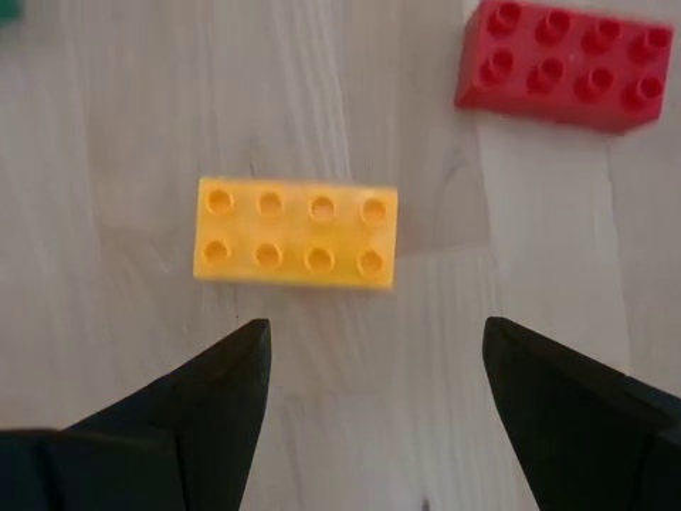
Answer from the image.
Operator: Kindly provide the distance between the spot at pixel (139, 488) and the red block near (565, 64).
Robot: About 16 cm, straight-line.
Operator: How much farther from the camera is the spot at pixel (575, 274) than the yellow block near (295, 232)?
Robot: The spot at pixel (575, 274) is farther by 3 cm.
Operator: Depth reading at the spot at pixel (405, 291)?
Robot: About 16 cm.
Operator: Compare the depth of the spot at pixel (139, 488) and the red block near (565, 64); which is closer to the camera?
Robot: The spot at pixel (139, 488) is closest.
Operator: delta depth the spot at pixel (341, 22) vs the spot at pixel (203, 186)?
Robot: Looks like 2 cm.
